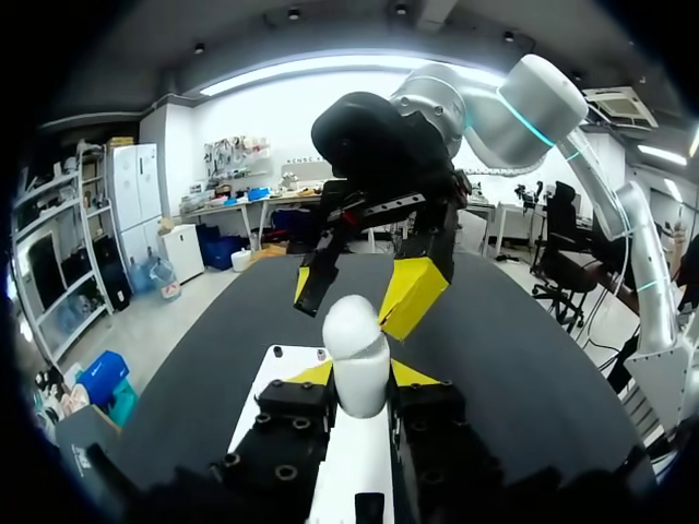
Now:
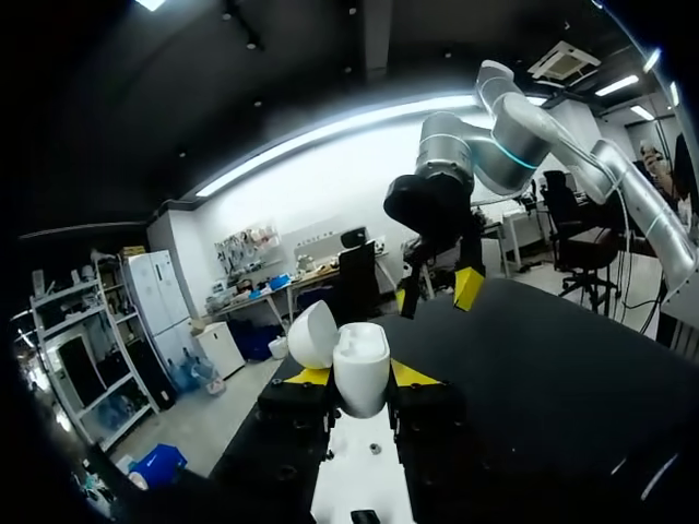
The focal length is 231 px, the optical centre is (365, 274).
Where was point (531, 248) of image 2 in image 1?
[514, 242]
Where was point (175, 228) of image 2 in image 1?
[169, 123]
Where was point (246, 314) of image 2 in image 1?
[216, 220]
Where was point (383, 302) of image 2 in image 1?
[355, 241]
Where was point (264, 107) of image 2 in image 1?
[299, 21]
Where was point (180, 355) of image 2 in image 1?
[143, 254]
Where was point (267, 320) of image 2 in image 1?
[235, 230]
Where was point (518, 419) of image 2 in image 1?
[470, 418]
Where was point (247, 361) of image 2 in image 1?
[206, 269]
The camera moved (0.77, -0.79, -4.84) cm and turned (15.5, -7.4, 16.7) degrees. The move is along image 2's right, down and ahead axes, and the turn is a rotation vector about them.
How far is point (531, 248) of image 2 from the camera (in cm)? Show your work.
In image 1: (514, 242)
Lens distortion: too large to triangulate
Depth ≈ 302.0 cm
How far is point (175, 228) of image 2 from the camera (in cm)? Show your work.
In image 1: (169, 123)
Lens distortion: too large to triangulate
Depth ≈ 263.8 cm
